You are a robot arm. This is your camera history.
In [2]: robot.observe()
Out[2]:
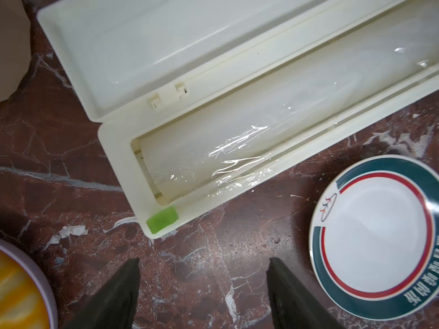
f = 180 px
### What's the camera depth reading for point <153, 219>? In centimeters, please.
13.2

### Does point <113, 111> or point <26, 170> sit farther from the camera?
point <26, 170>

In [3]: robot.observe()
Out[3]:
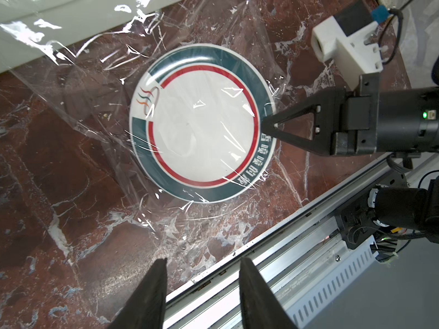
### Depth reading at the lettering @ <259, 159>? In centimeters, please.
25.2

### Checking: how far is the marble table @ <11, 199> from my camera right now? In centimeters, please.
16.4

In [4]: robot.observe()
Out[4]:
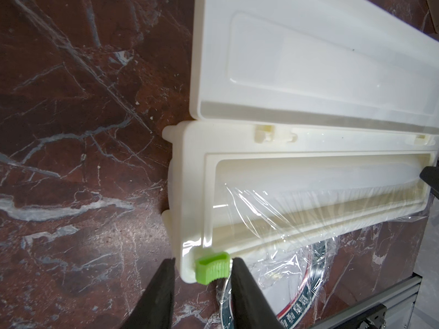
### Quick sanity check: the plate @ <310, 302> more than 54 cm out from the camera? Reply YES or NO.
NO

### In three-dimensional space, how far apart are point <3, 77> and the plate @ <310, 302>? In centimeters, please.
43.1

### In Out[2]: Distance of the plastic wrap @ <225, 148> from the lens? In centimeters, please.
14.5

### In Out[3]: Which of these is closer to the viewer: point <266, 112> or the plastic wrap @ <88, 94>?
plastic wrap @ <88, 94>

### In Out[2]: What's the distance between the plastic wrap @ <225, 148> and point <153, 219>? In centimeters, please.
7.3

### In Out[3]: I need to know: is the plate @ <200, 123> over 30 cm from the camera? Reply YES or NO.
NO

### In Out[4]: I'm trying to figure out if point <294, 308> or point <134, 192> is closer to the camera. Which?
point <134, 192>

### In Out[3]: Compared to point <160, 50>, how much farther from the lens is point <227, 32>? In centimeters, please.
4.4

